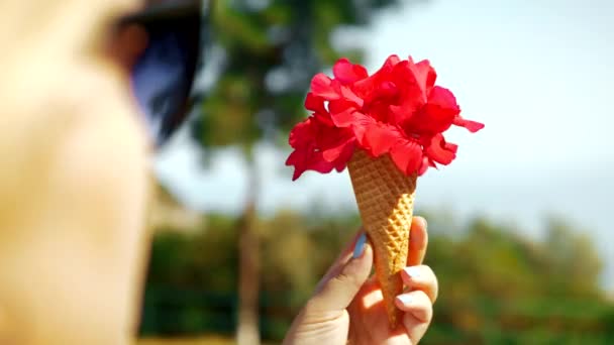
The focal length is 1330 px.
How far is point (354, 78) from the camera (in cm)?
81.1
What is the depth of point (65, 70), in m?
0.576
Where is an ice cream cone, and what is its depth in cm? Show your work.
Location: (386, 220)
Edges: (378, 157), (396, 325)
Apparent size = √((396 − 378)² + (325 − 157)²) = 169 px
Real size ≈ 10.4 cm
Distance from the camera = focal length × real size ÷ apparent size = 1330 × 10.4 ÷ 169 = 81.8 cm
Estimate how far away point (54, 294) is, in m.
0.564
